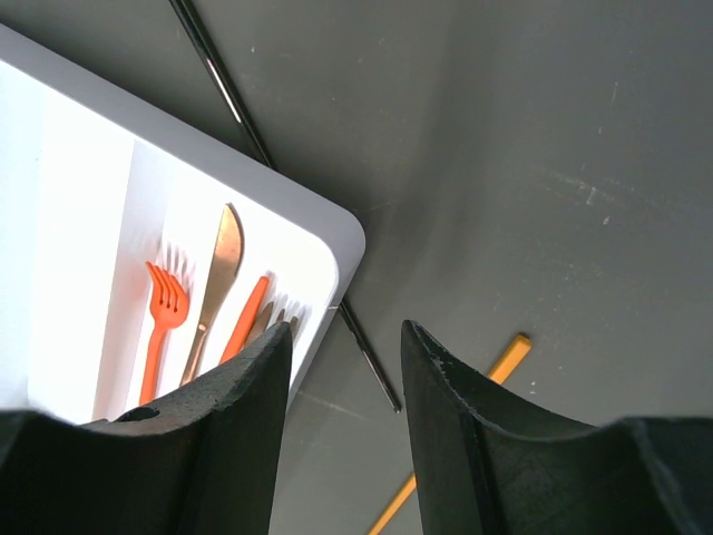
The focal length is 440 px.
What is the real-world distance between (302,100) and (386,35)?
4.4cm

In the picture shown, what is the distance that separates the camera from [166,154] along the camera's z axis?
167 millimetres

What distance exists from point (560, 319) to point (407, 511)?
0.507ft

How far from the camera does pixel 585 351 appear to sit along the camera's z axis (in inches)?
7.65

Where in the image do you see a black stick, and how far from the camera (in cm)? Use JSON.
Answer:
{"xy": [368, 351], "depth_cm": 22.6}

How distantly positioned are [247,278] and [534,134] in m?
0.147

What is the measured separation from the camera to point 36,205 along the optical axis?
24.3 centimetres

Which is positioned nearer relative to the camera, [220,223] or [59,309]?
[220,223]

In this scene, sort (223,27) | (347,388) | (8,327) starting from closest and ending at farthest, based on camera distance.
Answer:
(223,27) < (347,388) < (8,327)

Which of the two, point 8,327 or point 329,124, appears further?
point 8,327

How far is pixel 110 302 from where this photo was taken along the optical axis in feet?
0.709

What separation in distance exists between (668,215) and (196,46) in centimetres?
20.6

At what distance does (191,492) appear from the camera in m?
0.057

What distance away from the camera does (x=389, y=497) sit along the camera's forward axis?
262 millimetres

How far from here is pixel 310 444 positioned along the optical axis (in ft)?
0.864

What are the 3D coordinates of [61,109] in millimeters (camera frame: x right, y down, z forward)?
(-146, -80, 213)

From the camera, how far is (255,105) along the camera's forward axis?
0.638 feet

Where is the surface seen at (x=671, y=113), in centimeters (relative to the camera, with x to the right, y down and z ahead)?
(11.2, -5.6, 15.3)

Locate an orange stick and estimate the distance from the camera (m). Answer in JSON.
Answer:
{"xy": [507, 361], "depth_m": 0.202}
